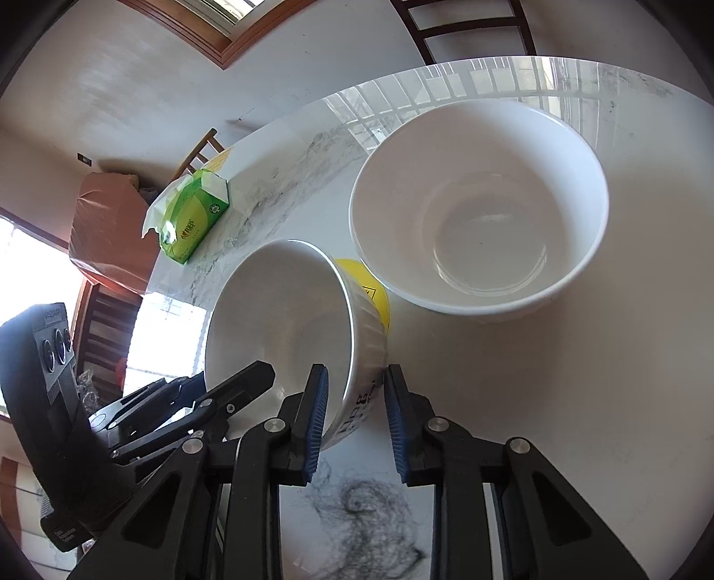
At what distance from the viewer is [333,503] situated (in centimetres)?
14.3

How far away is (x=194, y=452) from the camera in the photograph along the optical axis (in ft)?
0.199

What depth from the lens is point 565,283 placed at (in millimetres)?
64

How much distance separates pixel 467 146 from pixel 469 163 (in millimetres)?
11

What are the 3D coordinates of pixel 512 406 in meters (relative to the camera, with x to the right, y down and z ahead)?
(0.077, 0.050, 0.113)

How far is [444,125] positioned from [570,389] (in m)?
0.150

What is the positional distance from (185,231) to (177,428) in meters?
0.341

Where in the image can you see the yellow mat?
[370,295]

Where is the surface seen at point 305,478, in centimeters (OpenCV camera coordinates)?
(-1.4, 4.8, 6.4)

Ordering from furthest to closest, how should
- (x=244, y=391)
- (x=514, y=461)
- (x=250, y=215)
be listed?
(x=250, y=215)
(x=244, y=391)
(x=514, y=461)

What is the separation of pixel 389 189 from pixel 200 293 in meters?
0.293

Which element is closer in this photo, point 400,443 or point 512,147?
point 400,443

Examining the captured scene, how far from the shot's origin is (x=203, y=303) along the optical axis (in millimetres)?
307

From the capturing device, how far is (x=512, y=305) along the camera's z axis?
0.072 meters

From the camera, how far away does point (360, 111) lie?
262 millimetres

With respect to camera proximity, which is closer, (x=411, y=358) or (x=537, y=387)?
(x=537, y=387)

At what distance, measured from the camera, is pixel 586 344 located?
10.0 cm

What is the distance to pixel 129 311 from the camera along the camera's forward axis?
202.4 cm
